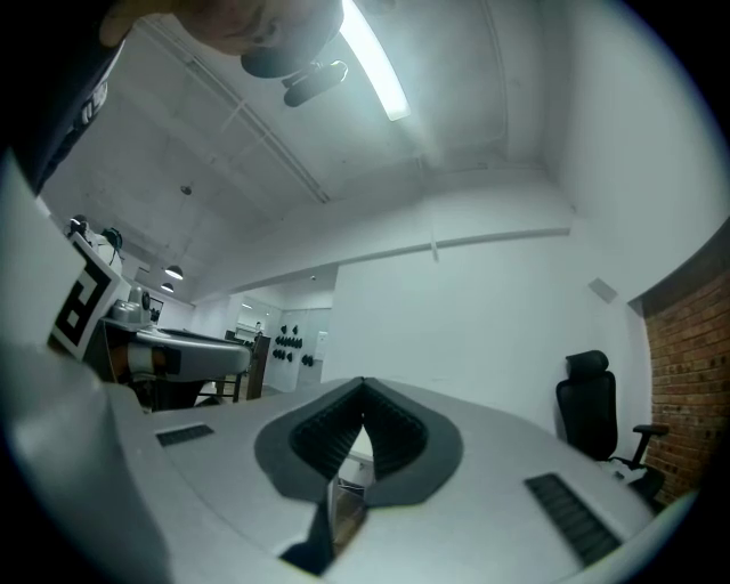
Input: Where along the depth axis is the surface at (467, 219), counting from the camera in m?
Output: 1.27 metres
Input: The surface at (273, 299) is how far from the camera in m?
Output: 4.04 metres
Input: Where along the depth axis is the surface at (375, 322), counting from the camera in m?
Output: 1.35 metres
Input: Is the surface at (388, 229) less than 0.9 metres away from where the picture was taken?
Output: no
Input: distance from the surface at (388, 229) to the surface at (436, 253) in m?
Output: 0.53 metres
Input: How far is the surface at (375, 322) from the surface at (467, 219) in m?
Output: 1.16 metres
